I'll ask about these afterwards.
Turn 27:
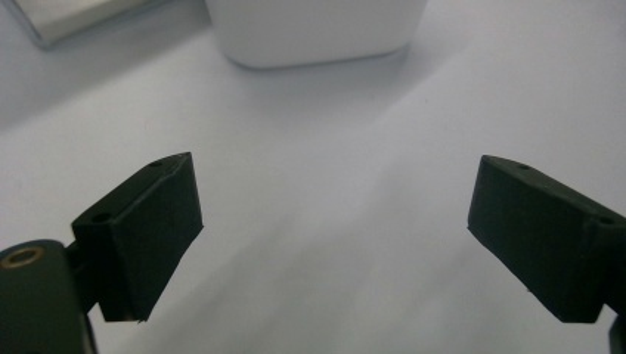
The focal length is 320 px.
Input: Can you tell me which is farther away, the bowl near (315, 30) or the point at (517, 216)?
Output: The bowl near (315, 30).
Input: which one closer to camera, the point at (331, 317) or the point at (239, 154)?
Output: The point at (331, 317).
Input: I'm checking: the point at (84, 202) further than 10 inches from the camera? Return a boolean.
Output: False
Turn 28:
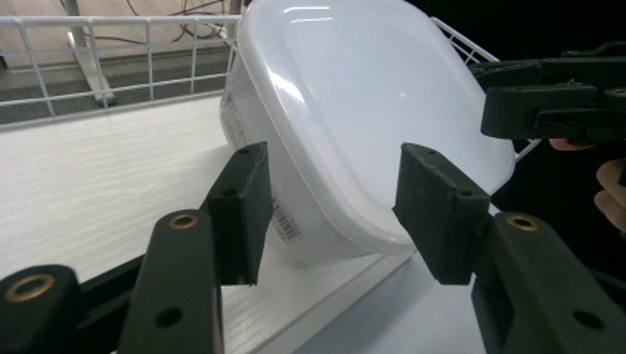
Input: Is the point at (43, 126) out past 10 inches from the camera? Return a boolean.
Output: False
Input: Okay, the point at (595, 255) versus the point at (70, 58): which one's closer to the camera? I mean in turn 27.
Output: The point at (595, 255).
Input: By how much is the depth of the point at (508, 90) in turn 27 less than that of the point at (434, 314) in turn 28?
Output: 8.2 inches.
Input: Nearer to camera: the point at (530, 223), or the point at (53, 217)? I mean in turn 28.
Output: The point at (530, 223).
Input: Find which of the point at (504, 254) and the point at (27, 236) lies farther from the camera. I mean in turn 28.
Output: The point at (27, 236).
